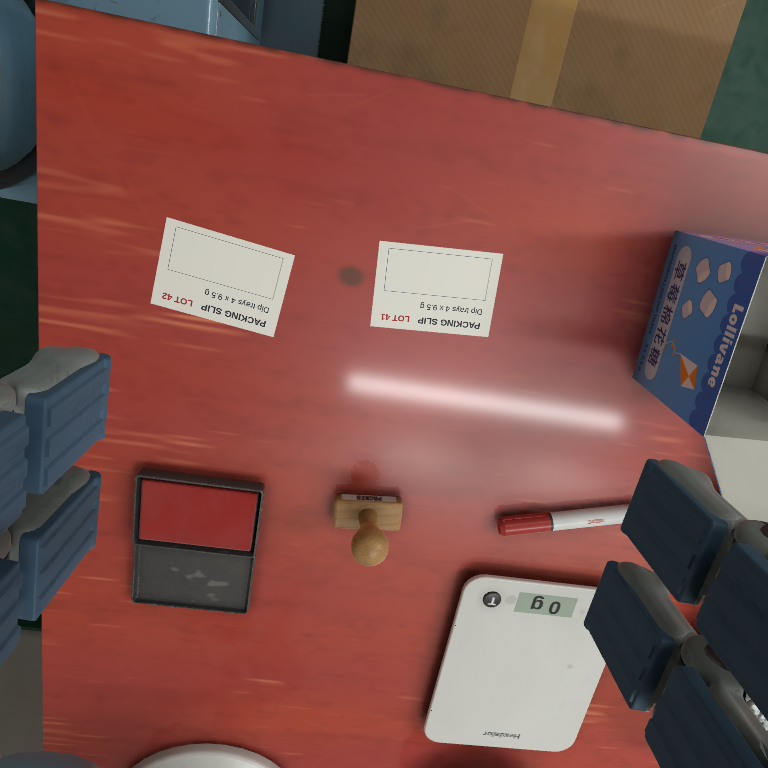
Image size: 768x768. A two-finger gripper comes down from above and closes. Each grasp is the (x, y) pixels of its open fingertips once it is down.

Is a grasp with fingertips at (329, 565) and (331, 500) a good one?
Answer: No

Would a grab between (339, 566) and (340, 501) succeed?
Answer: No

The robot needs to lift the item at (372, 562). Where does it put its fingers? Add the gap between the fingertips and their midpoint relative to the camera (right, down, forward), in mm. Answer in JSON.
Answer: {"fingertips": [[338, 529], [399, 532]], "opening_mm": 52, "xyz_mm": [-13, 125, 539]}

